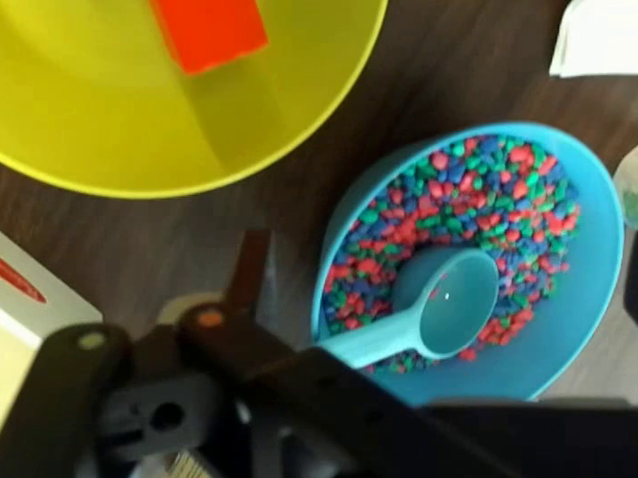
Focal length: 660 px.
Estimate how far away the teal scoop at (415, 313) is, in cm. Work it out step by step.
Actual size ≈ 4.9 cm
Edge pixels: (393, 288), (452, 356)
Apparent size = √((452 − 393)² + (356 − 288)²) = 90 px
Depth = focal length × actual size / apparent size = 660 × 4.9 / 90 = 35.9 cm
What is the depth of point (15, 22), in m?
0.262
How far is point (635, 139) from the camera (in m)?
0.421
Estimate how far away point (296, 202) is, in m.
0.349
